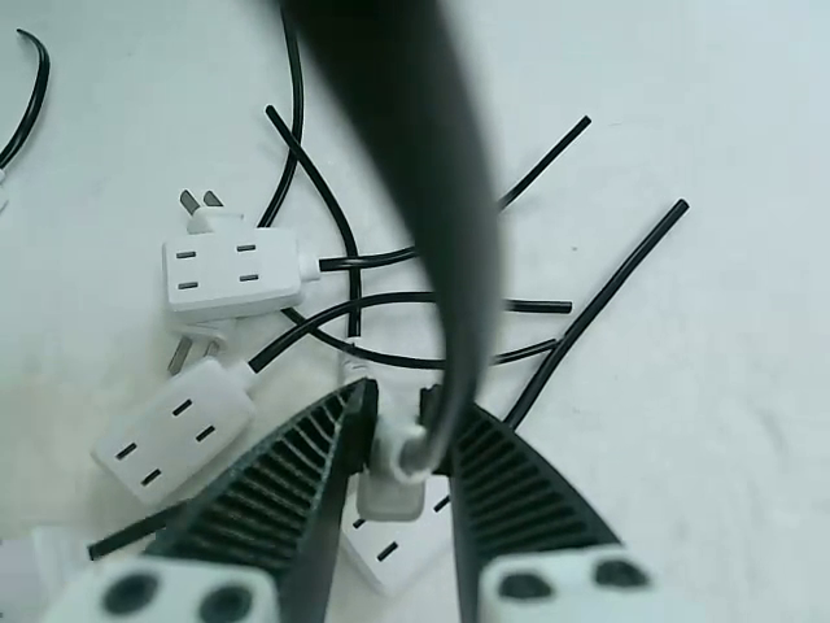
(1) Find the true width of the white plug at (153, 448).
A. 1.4 centimeters
B. 5.7 centimeters
C. 2.8 centimeters
Solution: C.
(2) Range to the white plug at (153, 448)?
A. 4.2 centimeters
B. 9.0 centimeters
C. 19.5 centimeters
D. 42.1 centimeters
Solution: C.
